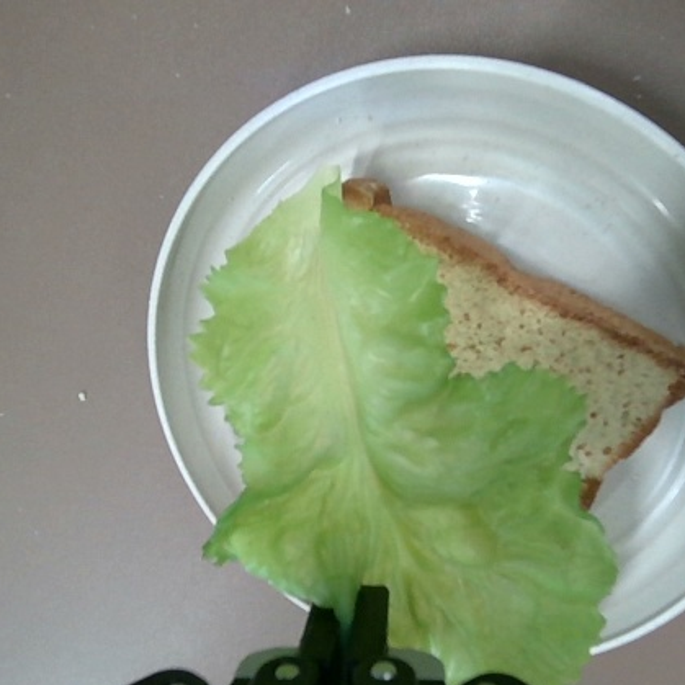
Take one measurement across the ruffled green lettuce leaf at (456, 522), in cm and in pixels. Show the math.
Actual size ≈ 12.7 cm
Opposite edges: (209, 314), (594, 638)
Size in the image = √((594 - 209)² + (638 - 314)²) = 503 px
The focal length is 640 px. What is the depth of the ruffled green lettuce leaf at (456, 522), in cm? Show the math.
Depth = focal length · actual size / size in the image = 640 · 12.7 / 503 = 16.2 cm
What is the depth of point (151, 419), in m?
0.266
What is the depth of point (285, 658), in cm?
12.1
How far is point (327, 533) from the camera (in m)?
0.147
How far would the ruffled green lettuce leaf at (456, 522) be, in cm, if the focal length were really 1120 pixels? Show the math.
Depth = focal length · actual size / size in the image = 1120 · 12.7 / 503 = 28.3 cm
